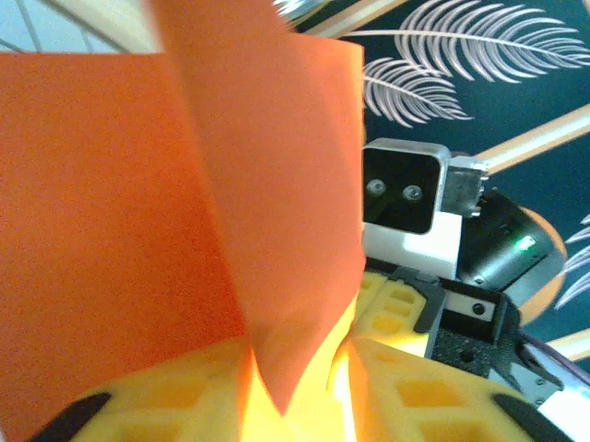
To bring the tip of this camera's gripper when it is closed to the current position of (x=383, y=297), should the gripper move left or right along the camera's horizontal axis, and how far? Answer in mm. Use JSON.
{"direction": "right", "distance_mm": 36}

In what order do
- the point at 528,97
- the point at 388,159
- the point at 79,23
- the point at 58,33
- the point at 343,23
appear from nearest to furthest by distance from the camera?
the point at 388,159
the point at 58,33
the point at 79,23
the point at 528,97
the point at 343,23

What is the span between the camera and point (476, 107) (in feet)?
2.084

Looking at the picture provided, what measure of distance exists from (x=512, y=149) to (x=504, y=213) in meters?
0.483

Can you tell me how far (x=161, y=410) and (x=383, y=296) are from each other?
111 millimetres

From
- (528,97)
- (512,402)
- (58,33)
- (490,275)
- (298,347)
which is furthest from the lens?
(528,97)

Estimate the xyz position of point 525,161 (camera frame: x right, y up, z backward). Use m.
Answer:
(0.398, 0.106, -0.621)

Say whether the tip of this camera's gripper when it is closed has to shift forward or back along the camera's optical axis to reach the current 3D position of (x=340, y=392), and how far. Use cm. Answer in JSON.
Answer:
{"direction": "forward", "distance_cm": 2.6}

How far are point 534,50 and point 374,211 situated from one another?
0.614m

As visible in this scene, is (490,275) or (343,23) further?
(343,23)

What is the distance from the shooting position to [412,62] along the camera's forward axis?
66.0 cm

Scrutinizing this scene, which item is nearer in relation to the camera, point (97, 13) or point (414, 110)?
point (97, 13)

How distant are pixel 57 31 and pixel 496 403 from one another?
0.577 metres

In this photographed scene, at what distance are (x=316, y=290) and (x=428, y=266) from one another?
0.104m

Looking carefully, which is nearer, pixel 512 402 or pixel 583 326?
pixel 512 402

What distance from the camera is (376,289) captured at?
159mm

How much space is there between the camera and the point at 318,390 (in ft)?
0.380

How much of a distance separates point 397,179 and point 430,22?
1.992ft

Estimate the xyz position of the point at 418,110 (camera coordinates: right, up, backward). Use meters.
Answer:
(0.227, 0.204, -0.661)

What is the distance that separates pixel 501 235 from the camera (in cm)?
22.6

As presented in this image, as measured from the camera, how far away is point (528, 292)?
234 millimetres

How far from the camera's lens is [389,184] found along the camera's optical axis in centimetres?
18.3

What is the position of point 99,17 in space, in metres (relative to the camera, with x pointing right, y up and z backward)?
(-0.292, 0.310, -0.541)

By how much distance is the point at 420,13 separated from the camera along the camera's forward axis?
2.132 ft

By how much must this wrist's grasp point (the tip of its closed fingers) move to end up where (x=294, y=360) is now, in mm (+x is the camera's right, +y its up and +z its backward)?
(-1, -6, -12)

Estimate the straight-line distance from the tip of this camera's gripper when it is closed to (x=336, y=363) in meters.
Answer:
0.030

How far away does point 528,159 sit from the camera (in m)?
0.619
